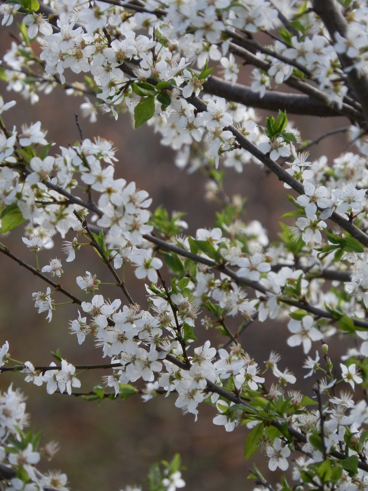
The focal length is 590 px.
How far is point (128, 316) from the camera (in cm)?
43.8
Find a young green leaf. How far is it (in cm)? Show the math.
Position in the image: (144, 110)
Edges: (135, 128), (152, 95)
Apparent size = sqrt((152 - 135)^2 + (128 - 95)^2) = 37 px
Real size: about 2.8 cm
Distance from the camera = focal length * real size / apparent size = 590 * 2.8 / 37 = 44.6 cm
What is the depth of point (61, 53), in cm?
47.8
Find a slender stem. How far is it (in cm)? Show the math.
Position in the image: (175, 318)
Edges: (159, 269), (189, 367)
Apparent size = sqrt((189 - 159)^2 + (367 - 269)^2) = 102 px
Real size: about 7.6 cm
Distance from the camera = focal length * real size / apparent size = 590 * 7.6 / 102 = 44.0 cm
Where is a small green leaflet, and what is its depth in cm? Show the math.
Position in the image: (253, 440)
Edges: (245, 459), (261, 422)
Apparent size = sqrt((261 - 245)^2 + (459 - 422)^2) = 40 px
Real size: about 3.0 cm
Distance from the camera = focal length * real size / apparent size = 590 * 3.0 / 40 = 44.2 cm
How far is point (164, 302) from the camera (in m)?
0.445
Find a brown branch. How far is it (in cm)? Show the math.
Position in the image: (268, 98)
Edges: (203, 85), (339, 115)
Apparent size = sqrt((339 - 203)^2 + (115 - 85)^2) = 139 px
Real size: about 13.9 cm
Distance from the camera = focal length * real size / apparent size = 590 * 13.9 / 139 = 59.0 cm
